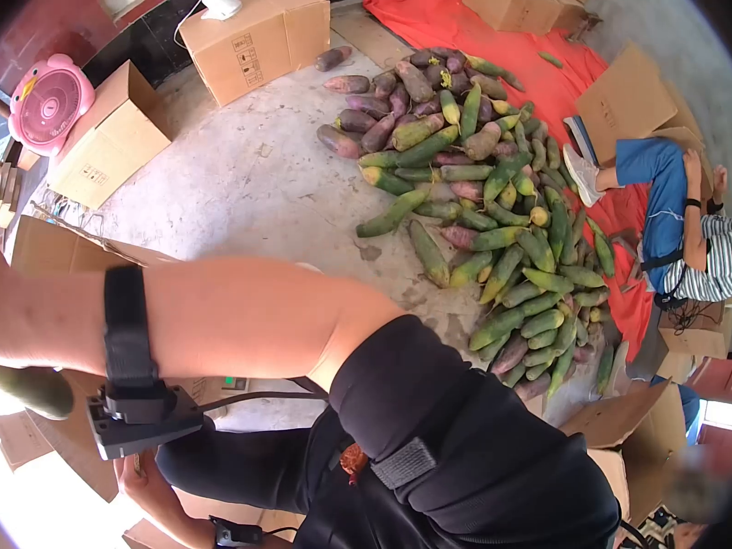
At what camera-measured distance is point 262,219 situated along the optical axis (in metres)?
0.80

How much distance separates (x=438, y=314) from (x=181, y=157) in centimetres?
104.0

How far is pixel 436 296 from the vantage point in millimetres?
801

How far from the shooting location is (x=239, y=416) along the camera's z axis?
0.72 meters

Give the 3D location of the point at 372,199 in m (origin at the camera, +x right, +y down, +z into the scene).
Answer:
(0.019, -0.221, 0.816)

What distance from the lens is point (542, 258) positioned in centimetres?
67.0

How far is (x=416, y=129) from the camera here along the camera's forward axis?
724 mm

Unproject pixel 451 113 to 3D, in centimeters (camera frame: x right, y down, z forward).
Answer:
(26.1, -49.0, 73.1)

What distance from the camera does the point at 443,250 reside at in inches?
32.20

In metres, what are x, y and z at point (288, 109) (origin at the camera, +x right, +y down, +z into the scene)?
(-0.272, -0.586, 0.847)

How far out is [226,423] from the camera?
2.334 ft

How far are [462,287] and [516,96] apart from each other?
35.15 inches

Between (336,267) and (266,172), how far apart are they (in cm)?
38.5

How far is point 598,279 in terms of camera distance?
2.354ft

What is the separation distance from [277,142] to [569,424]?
55.03 inches

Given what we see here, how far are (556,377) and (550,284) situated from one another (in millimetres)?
313

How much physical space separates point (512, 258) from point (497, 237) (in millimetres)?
71

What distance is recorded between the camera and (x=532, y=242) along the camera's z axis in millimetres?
652
